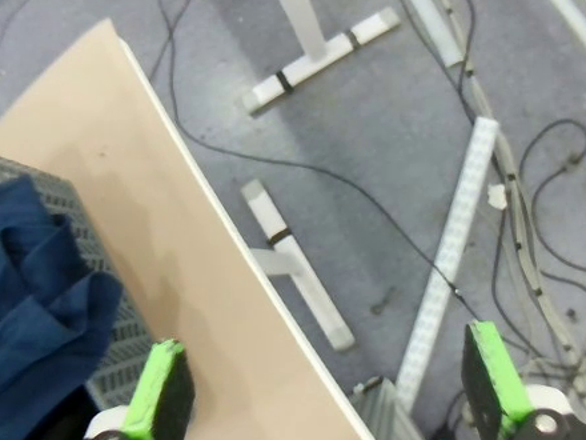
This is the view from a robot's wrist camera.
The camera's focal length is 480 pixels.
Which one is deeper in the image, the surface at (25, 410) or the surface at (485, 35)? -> the surface at (485, 35)
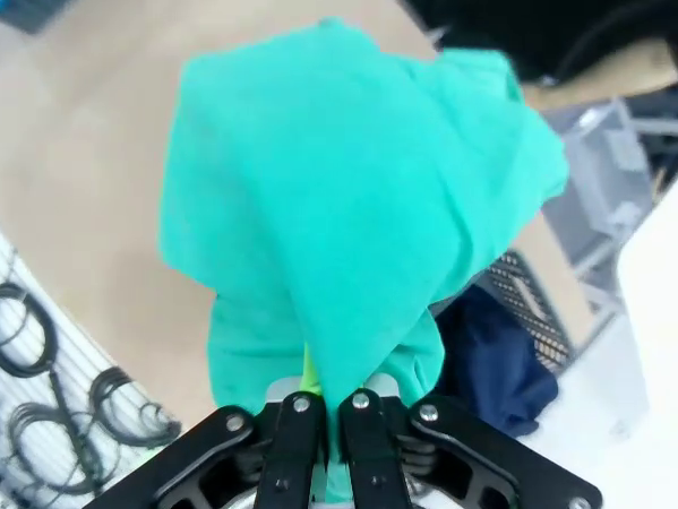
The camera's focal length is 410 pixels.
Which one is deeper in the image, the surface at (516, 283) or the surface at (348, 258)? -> the surface at (516, 283)
